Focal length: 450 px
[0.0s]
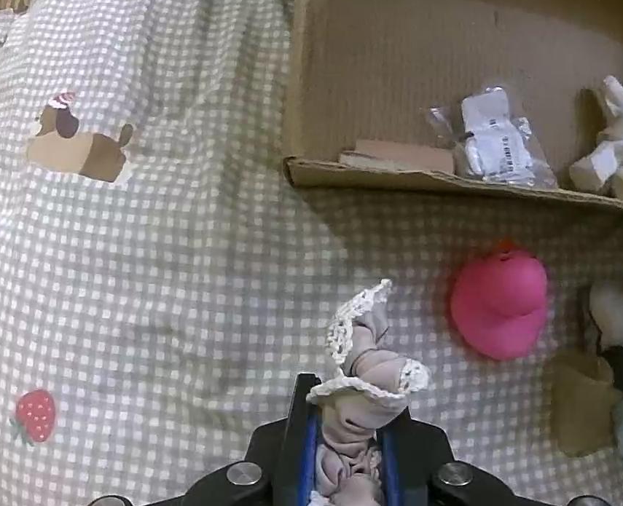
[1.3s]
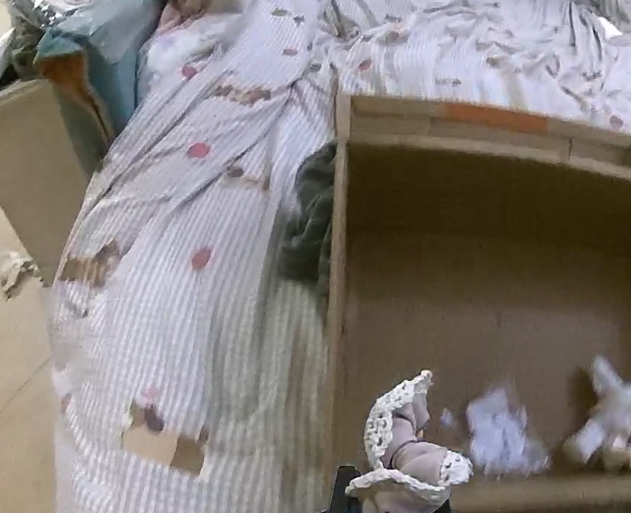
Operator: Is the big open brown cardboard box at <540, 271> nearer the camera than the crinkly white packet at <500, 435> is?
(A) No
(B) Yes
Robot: A
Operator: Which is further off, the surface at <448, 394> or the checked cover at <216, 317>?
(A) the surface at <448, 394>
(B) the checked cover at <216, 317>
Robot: B
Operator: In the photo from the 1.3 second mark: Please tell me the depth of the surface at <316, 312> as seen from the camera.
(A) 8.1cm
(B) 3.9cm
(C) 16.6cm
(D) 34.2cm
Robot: D
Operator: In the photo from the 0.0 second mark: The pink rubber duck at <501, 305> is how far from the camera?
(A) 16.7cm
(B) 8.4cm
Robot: A
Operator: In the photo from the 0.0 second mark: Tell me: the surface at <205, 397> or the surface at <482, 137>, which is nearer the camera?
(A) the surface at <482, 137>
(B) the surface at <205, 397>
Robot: B
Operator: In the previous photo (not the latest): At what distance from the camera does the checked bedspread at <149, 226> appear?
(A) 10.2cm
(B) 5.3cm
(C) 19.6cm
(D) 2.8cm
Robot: C
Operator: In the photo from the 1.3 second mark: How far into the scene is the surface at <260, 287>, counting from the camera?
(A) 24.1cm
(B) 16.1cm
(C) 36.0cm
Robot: C
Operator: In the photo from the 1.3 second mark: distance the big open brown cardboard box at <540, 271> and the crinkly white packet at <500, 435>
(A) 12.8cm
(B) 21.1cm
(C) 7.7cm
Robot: A
